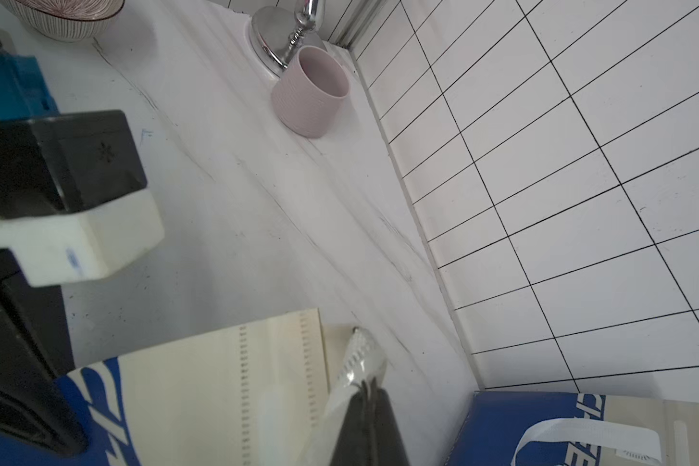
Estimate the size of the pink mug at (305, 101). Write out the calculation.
Actual size ~ 12.4 cm
Opposite edges: (288, 127), (333, 59)
Size in the image = sqrt((333 - 288)**2 + (127 - 59)**2) = 82 px
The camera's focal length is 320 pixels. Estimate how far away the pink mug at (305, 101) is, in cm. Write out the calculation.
Depth = focal length * actual size / size in the image = 320 * 12.4 / 82 = 48.4 cm
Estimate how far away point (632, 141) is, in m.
0.398
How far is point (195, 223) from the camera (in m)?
0.363
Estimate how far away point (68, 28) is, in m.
0.322
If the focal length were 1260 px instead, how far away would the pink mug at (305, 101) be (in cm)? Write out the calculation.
Depth = focal length * actual size / size in the image = 1260 * 12.4 / 82 = 190.5 cm
